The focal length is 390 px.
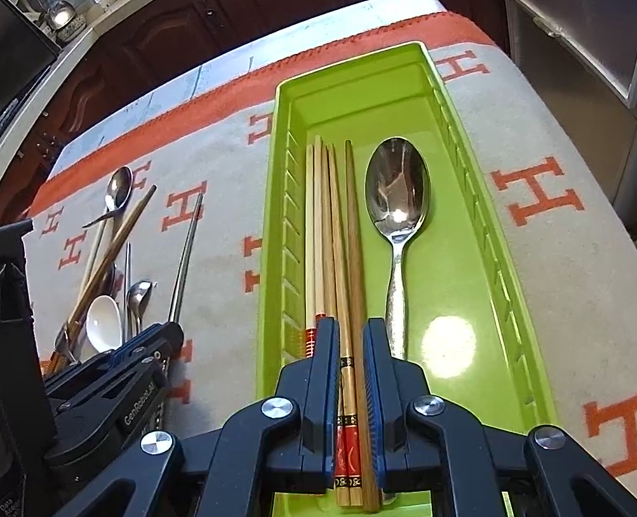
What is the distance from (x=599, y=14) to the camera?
0.429 metres

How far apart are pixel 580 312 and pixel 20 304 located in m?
0.255

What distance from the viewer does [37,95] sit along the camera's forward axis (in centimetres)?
62.9

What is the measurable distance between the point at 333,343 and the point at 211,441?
4.5 cm

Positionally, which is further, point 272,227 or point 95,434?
point 272,227

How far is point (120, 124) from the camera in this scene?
519 millimetres

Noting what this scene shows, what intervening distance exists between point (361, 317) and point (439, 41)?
11.00 inches

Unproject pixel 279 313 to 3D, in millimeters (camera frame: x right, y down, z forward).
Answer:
(-20, 28, 196)

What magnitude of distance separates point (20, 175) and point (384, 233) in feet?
2.437

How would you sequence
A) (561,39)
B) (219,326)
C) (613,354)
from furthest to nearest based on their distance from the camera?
(561,39) → (219,326) → (613,354)

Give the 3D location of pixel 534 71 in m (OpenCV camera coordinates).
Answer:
(0.575, -0.498, 0.847)

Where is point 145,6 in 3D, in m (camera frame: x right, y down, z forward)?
(-0.477, -0.658, 0.806)

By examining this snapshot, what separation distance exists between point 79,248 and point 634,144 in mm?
835

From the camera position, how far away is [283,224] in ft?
0.751

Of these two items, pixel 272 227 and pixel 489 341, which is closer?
pixel 489 341

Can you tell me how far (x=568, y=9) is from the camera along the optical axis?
1.695ft

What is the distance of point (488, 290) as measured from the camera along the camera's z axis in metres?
0.190

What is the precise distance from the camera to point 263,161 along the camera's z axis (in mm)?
318

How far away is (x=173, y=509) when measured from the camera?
2.35 inches

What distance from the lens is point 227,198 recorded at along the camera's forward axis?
12.21 inches

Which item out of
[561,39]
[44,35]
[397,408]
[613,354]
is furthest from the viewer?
[44,35]

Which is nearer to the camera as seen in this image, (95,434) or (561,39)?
(95,434)

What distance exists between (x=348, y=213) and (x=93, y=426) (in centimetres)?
19.1
